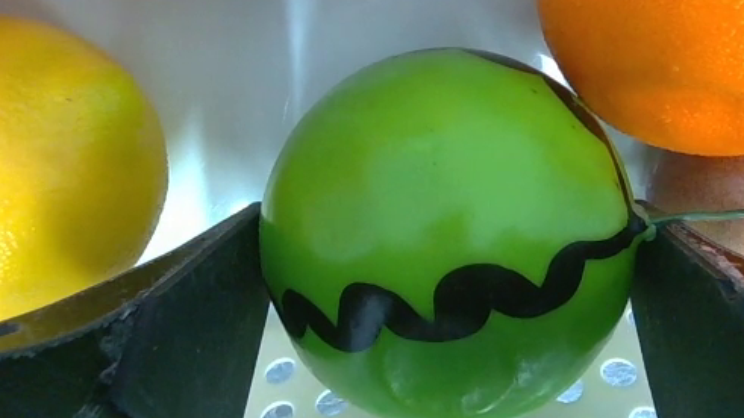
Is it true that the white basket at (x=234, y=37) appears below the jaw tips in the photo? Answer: No
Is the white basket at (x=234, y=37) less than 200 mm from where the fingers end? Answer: Yes
